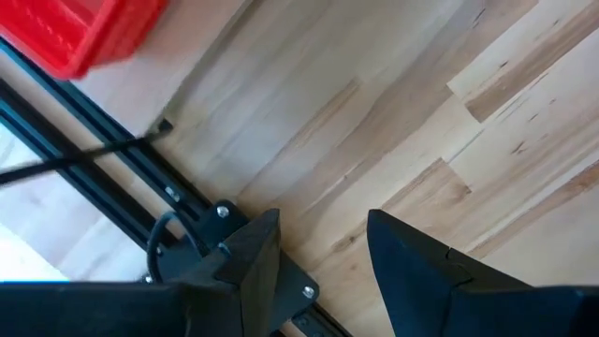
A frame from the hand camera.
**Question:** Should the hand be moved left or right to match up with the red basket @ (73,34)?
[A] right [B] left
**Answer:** [B] left

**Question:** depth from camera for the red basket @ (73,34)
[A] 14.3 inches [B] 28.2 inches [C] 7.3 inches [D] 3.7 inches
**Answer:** [C] 7.3 inches

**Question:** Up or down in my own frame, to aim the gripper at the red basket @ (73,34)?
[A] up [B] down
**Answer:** [A] up

